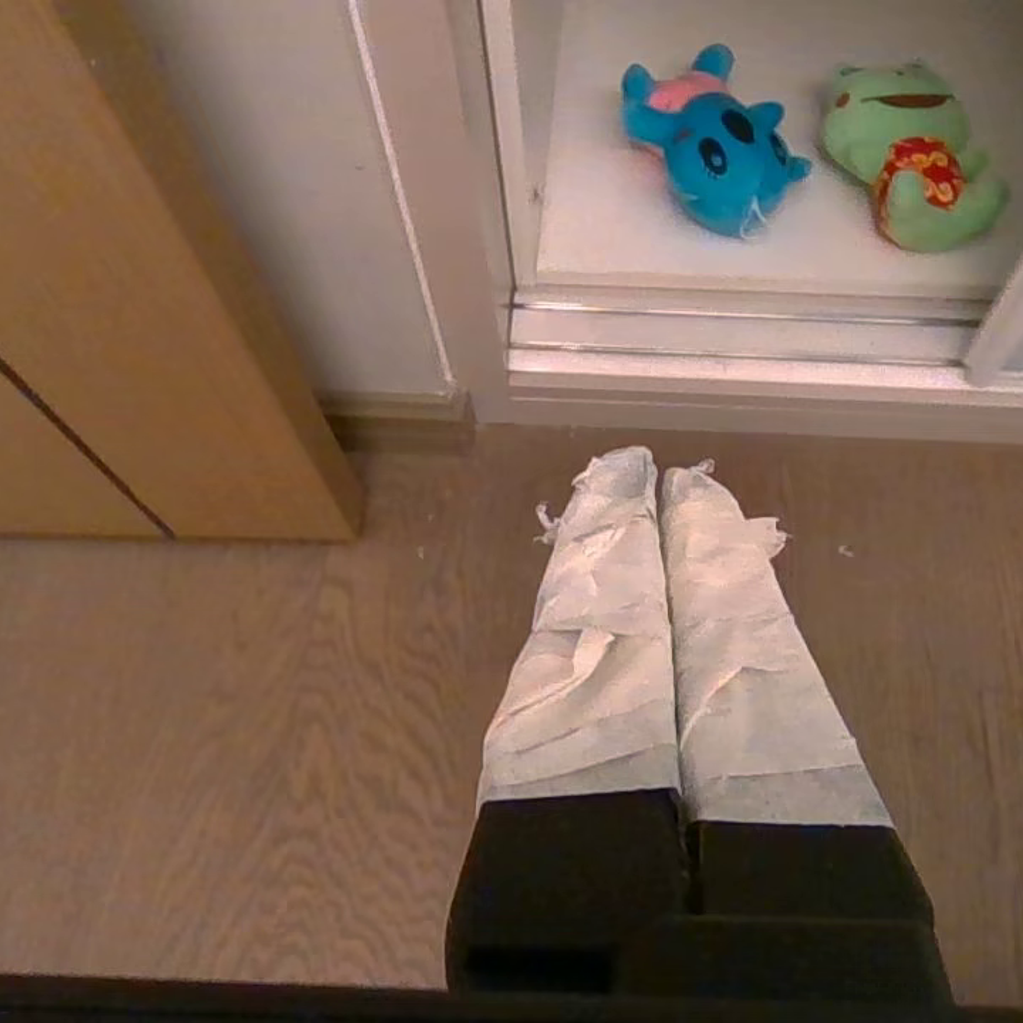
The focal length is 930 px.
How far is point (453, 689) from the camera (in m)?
0.75
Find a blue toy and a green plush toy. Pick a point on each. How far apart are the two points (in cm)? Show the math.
Blue toy: pixel (733, 168), depth ≈ 76.9 cm
Green plush toy: pixel (897, 125), depth ≈ 78.7 cm
Gap in the image plane ≈ 15.1 cm
Depth gap = 78.7 - 76.9 = 1.8 cm
Total distance = sqrt(gap in the image plane^2 + depth gap^2) = sqrt(15.1^2 + 1.8^2) = 15.2 cm
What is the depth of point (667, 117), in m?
0.80
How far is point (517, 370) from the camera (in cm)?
80.0
